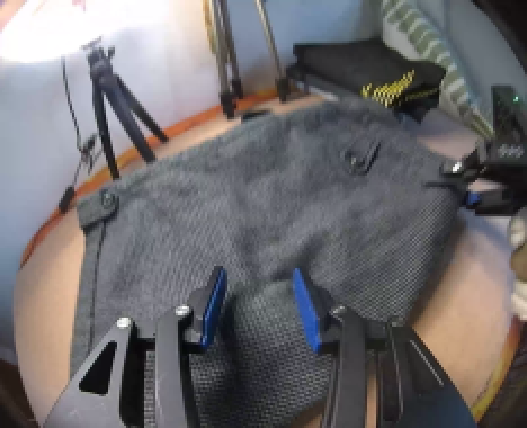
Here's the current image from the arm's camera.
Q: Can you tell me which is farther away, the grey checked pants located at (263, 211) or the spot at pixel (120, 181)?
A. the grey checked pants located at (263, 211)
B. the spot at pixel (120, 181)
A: B
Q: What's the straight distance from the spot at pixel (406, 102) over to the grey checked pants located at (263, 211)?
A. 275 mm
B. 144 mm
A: A
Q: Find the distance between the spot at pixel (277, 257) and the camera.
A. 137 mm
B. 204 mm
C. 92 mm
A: A
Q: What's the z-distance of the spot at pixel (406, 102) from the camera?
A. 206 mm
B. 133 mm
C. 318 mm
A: A
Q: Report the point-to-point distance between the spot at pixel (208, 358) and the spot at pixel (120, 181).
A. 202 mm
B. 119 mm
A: A
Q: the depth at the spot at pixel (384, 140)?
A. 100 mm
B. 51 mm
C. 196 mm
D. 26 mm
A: C
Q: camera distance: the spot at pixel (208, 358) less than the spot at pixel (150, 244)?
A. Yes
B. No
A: A
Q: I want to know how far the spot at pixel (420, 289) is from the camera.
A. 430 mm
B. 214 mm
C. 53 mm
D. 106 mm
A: D
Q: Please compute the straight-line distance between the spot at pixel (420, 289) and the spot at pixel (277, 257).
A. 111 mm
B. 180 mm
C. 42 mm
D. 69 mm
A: A
